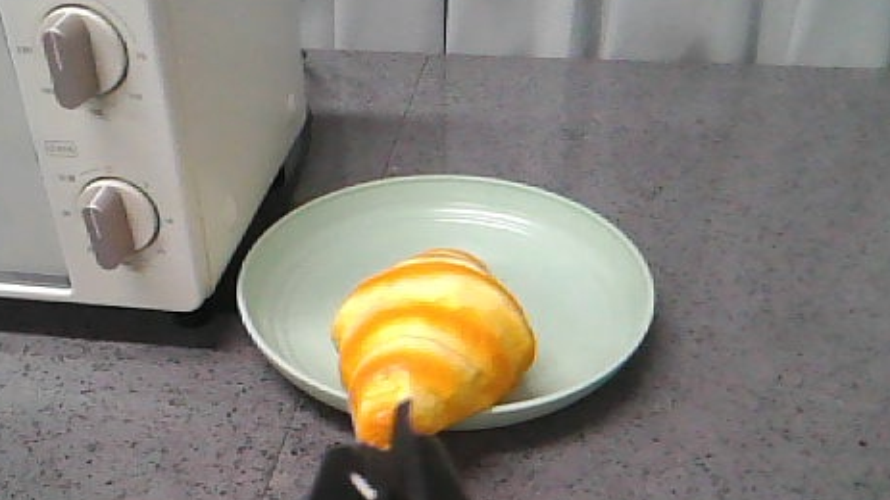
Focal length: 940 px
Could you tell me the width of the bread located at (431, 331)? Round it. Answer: Maybe 8 cm.
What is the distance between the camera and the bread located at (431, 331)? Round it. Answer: I'd estimate 36 cm.
